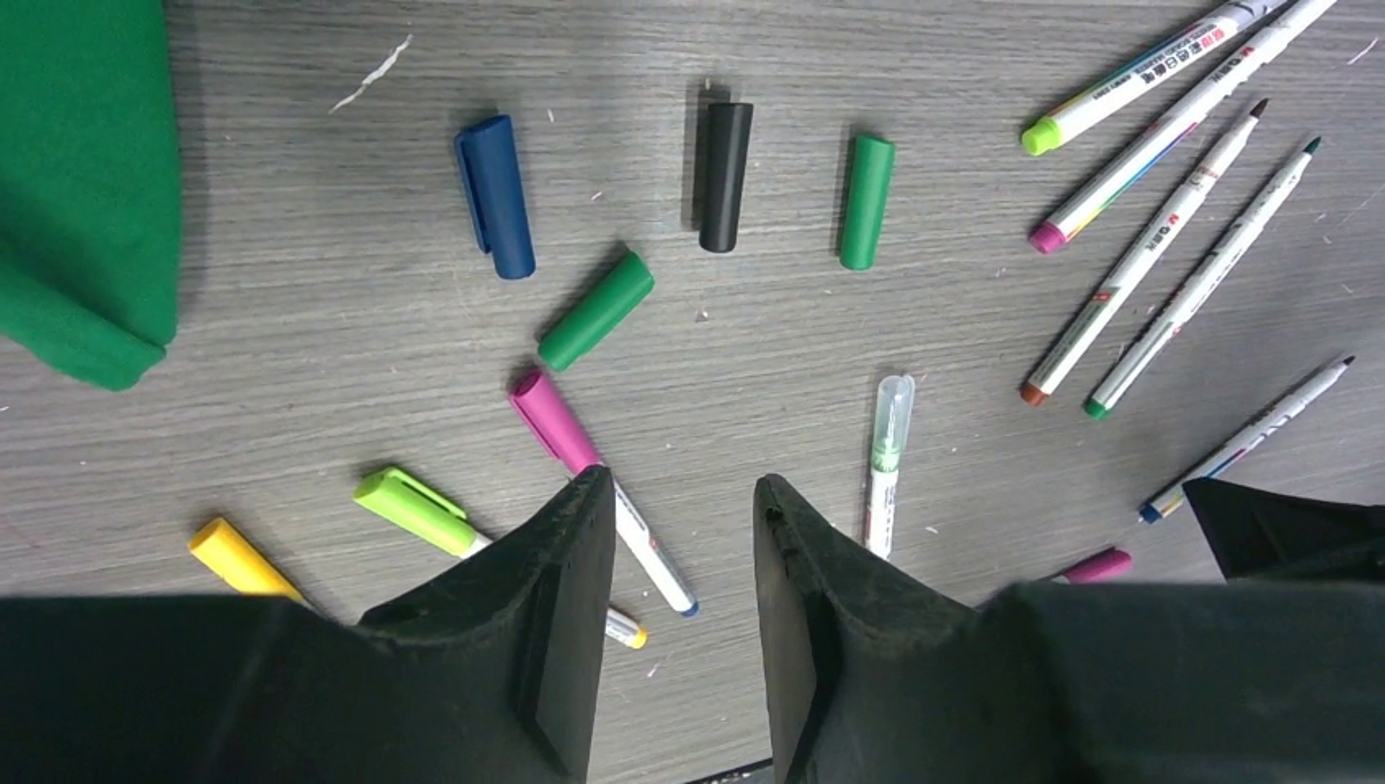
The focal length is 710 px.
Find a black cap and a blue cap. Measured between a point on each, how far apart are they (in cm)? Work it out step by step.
Black cap: at (725, 175), depth ~ 19.2 cm
Blue cap: at (494, 198), depth ~ 17.6 cm
Gap across the image ~ 6.0 cm
Depth gap = 19.2 - 17.6 = 1.6 cm
Total distance = sqrt(gap across the image**2 + depth gap**2) = sqrt(6.0**2 + 1.6**2) = 6.2 cm
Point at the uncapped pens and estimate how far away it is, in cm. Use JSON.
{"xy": [1121, 286], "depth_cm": 27.7}
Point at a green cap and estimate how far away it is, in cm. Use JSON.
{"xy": [868, 203], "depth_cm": 21.5}
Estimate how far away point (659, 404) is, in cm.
24.4
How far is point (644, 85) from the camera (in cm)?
18.4
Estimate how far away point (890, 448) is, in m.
0.28
